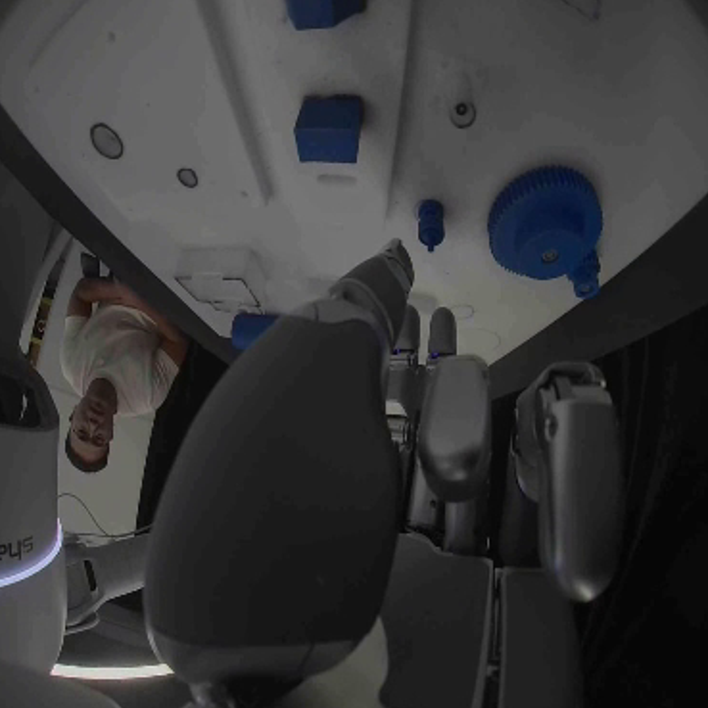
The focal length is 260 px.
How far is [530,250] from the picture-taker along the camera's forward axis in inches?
4.28

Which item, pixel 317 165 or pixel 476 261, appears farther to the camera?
pixel 476 261

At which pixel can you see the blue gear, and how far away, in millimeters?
[540, 221], 97 millimeters

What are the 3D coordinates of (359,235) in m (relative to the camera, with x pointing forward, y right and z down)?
(0.156, 0.004, -0.060)

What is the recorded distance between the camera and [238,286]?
187 millimetres

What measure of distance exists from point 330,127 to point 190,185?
0.09 meters

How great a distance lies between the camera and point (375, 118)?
85 mm

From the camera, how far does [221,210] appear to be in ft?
0.47

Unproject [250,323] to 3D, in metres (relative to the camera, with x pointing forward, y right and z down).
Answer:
(0.264, -0.110, -0.027)

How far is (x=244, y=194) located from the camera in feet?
0.41

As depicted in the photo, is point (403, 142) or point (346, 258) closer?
point (403, 142)

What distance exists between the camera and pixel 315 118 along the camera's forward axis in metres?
0.08

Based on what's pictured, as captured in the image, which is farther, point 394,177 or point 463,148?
point 394,177

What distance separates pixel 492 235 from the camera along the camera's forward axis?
0.12 metres

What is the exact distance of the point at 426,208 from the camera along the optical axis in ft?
0.41

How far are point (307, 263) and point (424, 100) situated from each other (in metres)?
0.13

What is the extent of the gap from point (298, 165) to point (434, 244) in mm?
74

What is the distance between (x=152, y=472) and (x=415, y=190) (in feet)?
5.97
